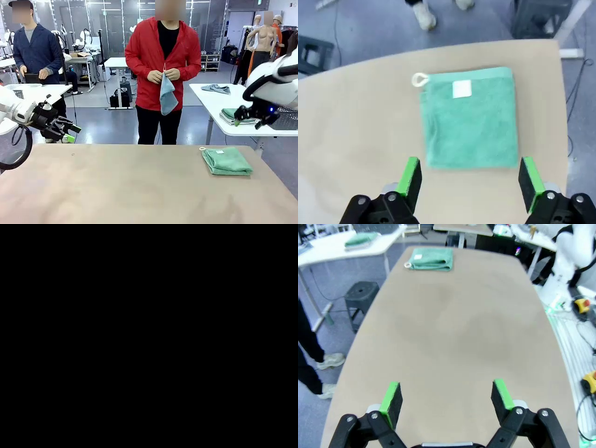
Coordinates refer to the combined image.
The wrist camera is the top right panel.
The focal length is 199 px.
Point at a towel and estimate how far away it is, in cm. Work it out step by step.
Position in the image: (471, 121)
Edges: (463, 72), (469, 168)
Apparent size = √((469 - 463)² + (168 - 72)²) = 96 px
Real size ≈ 17.7 cm
Depth = focal length · real size / apparent size = 199 · 17.7 / 96 = 36.7 cm
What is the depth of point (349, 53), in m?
1.478
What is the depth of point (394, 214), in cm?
8.5
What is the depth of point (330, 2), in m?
1.527
